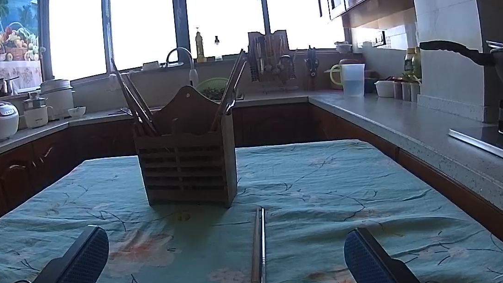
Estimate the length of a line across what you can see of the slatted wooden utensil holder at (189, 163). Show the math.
Actual size ≈ 19.1 cm
Edge pixels: (181, 88), (188, 202)
Apparent size = √((188 − 181)² + (202 − 88)²) = 114 px
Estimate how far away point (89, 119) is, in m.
1.559
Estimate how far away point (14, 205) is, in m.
1.061
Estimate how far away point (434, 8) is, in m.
0.661
